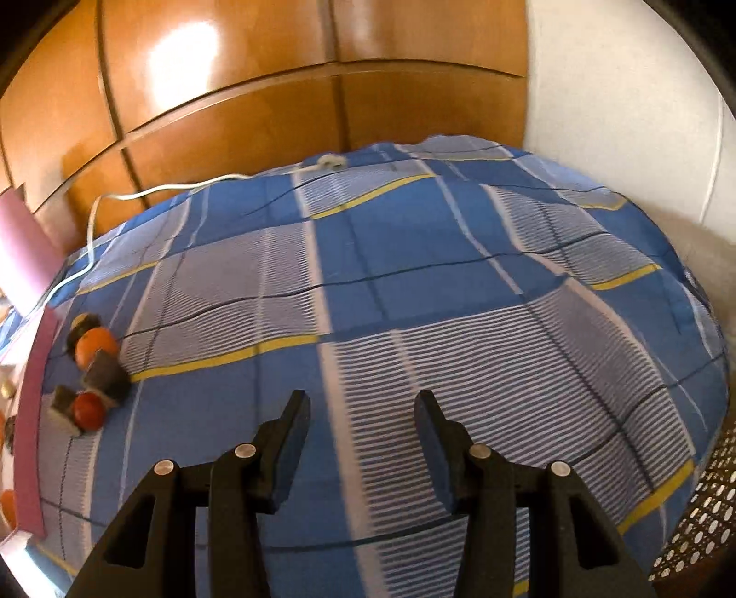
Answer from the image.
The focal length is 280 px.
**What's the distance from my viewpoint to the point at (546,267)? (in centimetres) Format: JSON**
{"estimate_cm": 18.1}

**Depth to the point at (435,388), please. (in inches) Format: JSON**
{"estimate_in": 5.2}

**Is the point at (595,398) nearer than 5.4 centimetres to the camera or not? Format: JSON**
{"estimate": false}

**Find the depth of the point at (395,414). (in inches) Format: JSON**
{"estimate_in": 4.9}

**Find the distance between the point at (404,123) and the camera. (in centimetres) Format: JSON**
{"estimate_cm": 40.3}

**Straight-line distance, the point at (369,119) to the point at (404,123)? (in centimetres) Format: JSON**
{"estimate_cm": 6.2}

